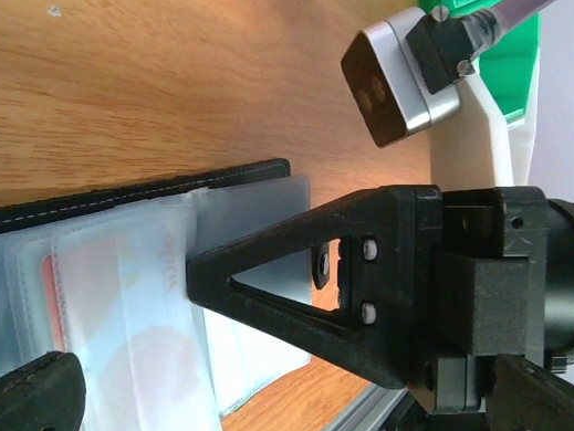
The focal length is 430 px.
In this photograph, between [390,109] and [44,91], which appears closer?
[44,91]

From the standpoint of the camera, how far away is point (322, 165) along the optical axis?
0.246 m

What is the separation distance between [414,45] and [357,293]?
0.085m

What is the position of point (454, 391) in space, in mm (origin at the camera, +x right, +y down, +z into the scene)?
(47, 49, 120)

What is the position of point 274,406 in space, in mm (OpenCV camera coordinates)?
(-6, 99, 222)

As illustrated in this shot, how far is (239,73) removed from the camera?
18.0cm

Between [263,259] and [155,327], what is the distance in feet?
0.132

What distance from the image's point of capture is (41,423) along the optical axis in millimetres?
78

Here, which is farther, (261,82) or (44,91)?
(261,82)

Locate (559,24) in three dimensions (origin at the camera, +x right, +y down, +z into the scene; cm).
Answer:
(39.3, -27.6, 63.1)

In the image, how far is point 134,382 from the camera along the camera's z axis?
4.89 inches

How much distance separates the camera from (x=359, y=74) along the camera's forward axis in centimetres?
17.2

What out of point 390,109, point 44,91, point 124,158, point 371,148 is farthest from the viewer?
point 371,148

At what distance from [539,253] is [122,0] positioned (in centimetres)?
13.9

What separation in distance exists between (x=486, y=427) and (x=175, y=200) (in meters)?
0.390

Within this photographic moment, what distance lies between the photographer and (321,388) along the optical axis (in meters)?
0.266

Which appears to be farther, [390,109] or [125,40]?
[390,109]

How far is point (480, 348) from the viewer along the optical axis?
11.1 centimetres

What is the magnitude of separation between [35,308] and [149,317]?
0.038 meters

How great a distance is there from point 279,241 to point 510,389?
7.8cm

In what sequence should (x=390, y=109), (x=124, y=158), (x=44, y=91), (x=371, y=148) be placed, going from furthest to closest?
(x=371, y=148) > (x=390, y=109) > (x=124, y=158) > (x=44, y=91)

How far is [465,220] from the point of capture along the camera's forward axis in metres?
0.127

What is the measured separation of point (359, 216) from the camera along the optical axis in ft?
0.437
